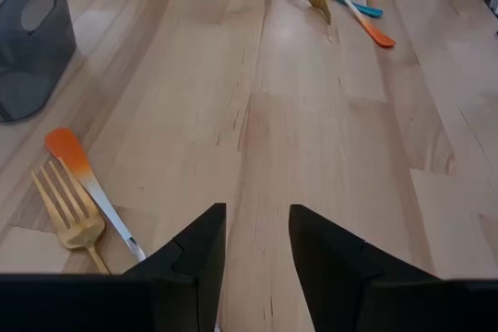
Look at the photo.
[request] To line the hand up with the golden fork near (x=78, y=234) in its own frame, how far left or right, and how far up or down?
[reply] Left: 107mm; down: 46mm
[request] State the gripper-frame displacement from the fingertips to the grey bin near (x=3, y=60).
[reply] Left: 162mm; up: 56mm; forward: 109mm
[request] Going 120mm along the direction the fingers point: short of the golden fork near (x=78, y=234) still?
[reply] No
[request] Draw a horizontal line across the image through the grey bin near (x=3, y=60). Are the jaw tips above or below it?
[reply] Below
